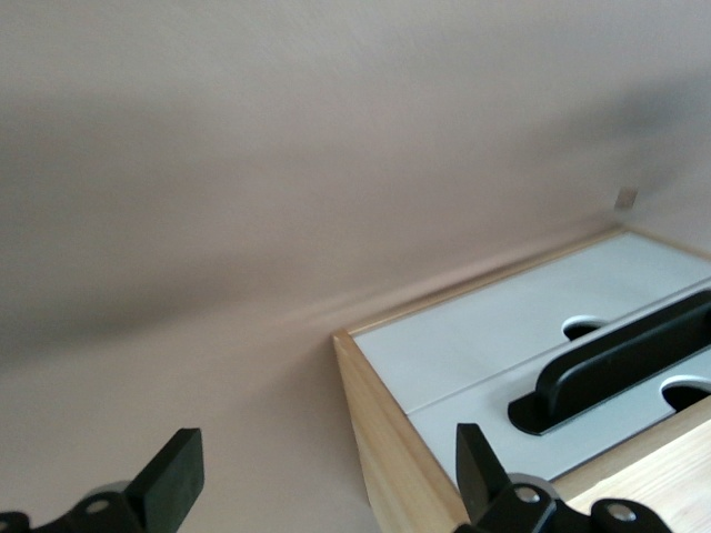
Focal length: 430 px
Which is nearer in depth, point (x=187, y=373) or point (x=629, y=214)? -> point (x=187, y=373)
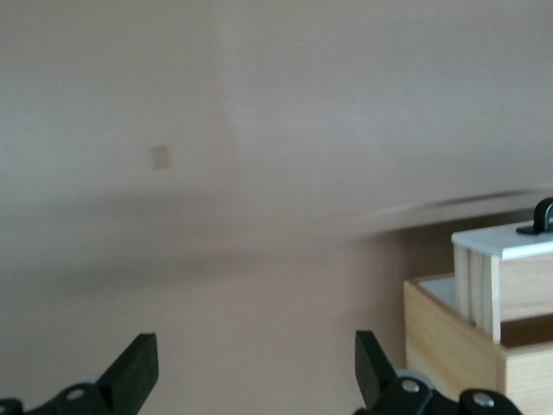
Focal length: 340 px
Which is nearer in depth, point (x=253, y=67) or point (x=395, y=359)? -> point (x=253, y=67)
